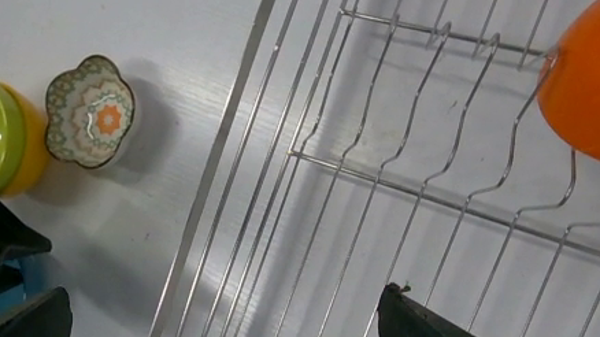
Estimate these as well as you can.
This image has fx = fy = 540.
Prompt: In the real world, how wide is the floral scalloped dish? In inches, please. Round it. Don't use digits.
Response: Three inches.

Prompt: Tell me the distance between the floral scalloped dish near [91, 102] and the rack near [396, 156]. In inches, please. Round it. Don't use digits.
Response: Eleven inches.

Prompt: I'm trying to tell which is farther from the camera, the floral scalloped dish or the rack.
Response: The floral scalloped dish.

